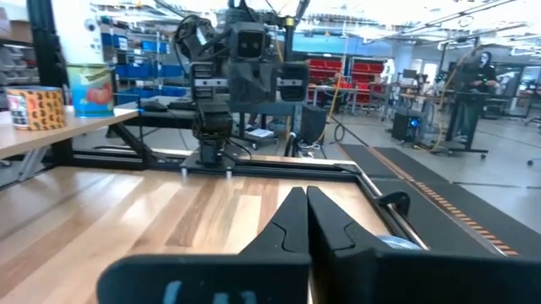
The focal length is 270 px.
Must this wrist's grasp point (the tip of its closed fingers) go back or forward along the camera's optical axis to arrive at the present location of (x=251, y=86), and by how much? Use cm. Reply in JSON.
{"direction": "forward", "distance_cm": 27.4}

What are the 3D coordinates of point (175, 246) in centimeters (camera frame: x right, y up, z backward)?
(-14.8, -13.5, -40.1)

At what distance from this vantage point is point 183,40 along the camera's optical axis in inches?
26.47

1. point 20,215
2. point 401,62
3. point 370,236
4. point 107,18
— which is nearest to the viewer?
point 370,236

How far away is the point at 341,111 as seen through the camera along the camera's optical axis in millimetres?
4933

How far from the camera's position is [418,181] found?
2.921 meters

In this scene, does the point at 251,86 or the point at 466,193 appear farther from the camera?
the point at 466,193

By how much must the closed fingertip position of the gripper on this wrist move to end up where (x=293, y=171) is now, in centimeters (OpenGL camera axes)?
(3.5, -2.2, -58.3)

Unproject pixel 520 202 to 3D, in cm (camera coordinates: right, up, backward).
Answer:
(234.7, -45.6, -260.6)

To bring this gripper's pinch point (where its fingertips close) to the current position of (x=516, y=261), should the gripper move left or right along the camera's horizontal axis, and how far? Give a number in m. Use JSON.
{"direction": "right", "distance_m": 0.021}

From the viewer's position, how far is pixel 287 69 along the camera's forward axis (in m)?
0.446

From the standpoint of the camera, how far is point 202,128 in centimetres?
63.7

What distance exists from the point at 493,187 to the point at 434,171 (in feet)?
1.918

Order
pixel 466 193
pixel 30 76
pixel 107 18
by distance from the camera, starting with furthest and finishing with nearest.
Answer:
pixel 107 18, pixel 30 76, pixel 466 193

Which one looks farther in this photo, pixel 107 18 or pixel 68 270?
pixel 107 18

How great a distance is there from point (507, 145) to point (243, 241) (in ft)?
18.003

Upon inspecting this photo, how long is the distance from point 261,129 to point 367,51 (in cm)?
261.8

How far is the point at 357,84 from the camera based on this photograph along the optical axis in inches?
187.07

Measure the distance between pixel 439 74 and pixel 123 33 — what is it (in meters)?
4.745

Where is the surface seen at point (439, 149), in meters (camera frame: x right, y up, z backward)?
(2.434, 0.086, -4.036)

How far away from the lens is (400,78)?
15.054 feet

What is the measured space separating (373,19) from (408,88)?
1.266 meters

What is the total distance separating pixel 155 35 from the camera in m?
3.973

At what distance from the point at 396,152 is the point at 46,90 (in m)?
4.157

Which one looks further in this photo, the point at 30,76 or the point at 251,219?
the point at 30,76

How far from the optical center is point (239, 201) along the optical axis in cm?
55.1

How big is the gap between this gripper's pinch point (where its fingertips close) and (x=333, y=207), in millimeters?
25
